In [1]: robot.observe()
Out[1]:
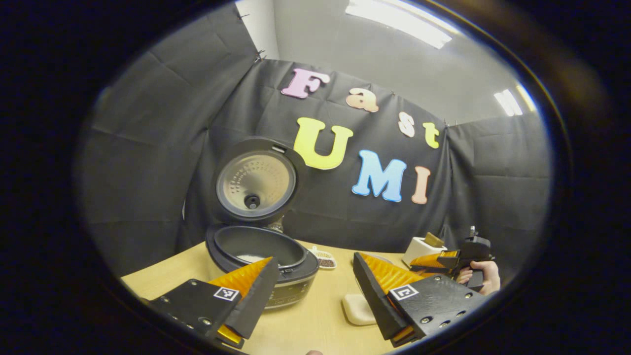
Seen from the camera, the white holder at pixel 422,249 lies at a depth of 59 cm.
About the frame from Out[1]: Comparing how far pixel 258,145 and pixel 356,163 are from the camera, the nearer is pixel 258,145.
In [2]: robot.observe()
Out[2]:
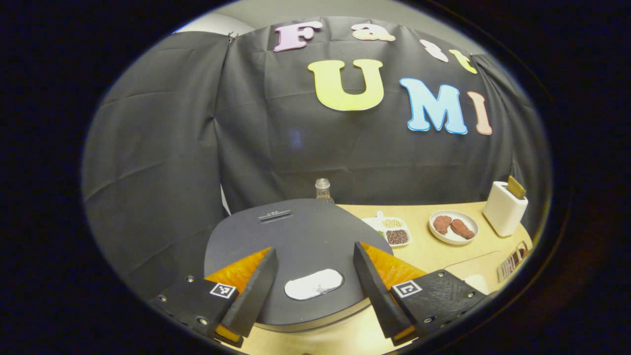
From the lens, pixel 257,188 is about 78 cm away.
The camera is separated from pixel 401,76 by 50 cm.
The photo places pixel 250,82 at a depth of 62 cm.
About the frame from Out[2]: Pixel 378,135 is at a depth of 61 cm.
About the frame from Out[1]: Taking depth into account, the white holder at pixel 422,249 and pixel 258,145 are 87 cm apart.
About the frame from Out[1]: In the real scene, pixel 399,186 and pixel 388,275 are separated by 102 cm, point to point.
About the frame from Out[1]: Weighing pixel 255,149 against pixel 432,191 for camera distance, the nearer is pixel 255,149.
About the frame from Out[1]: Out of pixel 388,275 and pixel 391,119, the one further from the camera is pixel 391,119.
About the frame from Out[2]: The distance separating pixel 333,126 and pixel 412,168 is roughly 41 cm.
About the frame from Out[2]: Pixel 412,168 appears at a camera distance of 62 cm.
